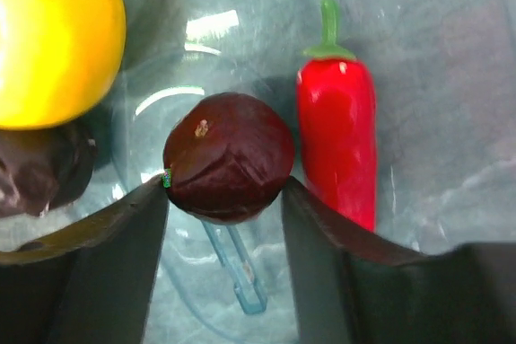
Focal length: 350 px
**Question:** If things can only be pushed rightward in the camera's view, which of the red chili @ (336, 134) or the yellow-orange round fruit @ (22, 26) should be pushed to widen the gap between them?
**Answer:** the red chili

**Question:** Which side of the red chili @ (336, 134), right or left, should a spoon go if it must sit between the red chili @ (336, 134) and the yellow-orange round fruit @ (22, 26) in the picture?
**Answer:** left

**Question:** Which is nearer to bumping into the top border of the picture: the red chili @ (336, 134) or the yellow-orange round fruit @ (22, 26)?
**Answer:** the yellow-orange round fruit

